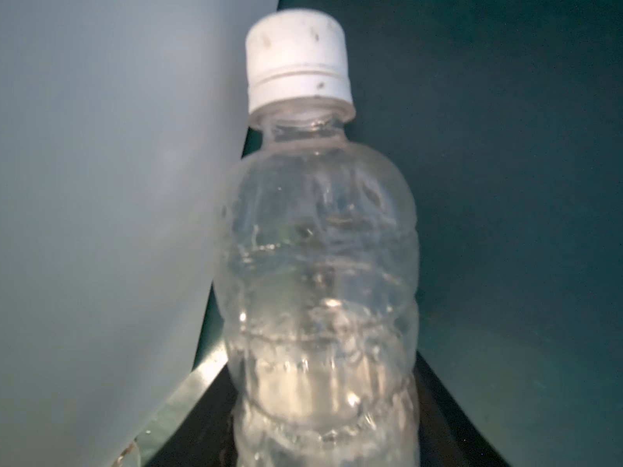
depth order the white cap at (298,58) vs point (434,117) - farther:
point (434,117)
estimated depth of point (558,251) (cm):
10
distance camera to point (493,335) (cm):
11
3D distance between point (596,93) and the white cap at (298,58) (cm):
12
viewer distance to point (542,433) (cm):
11
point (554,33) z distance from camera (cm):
9
